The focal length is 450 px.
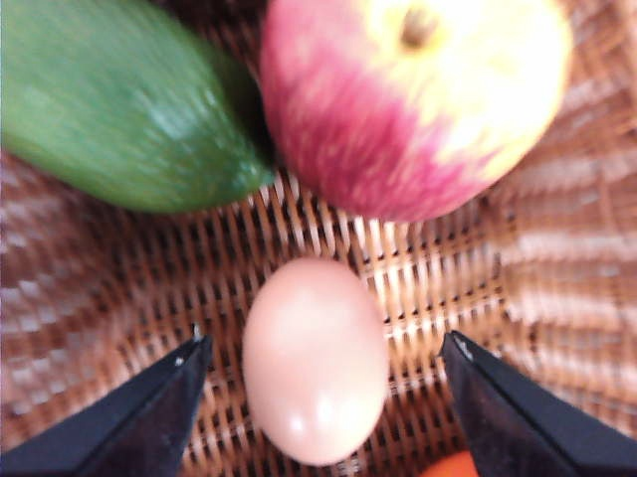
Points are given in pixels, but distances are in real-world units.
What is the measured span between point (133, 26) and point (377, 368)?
0.339 ft

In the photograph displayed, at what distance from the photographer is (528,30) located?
0.086m

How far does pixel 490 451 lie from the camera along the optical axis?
9.8 centimetres

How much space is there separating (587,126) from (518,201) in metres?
0.032

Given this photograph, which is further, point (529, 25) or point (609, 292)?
point (609, 292)

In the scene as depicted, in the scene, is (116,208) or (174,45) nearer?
(174,45)

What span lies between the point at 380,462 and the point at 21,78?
0.515 ft

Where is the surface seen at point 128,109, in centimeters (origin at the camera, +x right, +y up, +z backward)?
(-4.4, 2.8, -9.9)

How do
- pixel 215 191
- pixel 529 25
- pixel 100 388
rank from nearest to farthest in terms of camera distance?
pixel 529 25 < pixel 215 191 < pixel 100 388

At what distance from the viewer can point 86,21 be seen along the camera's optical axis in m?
0.094

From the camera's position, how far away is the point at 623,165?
116mm

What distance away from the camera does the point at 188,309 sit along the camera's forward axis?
0.154 meters

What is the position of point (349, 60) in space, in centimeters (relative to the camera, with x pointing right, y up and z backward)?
(0.3, 3.3, -8.4)

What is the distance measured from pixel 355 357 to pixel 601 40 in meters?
0.102

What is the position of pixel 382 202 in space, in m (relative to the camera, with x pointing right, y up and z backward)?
(0.011, 0.008, -0.100)

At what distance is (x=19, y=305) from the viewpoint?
4.78 inches

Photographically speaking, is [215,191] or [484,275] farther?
[484,275]

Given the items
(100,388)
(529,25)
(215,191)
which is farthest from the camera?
(100,388)

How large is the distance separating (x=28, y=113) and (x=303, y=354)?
84 mm

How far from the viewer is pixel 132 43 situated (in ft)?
0.319

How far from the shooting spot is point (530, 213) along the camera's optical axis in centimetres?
14.5

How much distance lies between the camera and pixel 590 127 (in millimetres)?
121
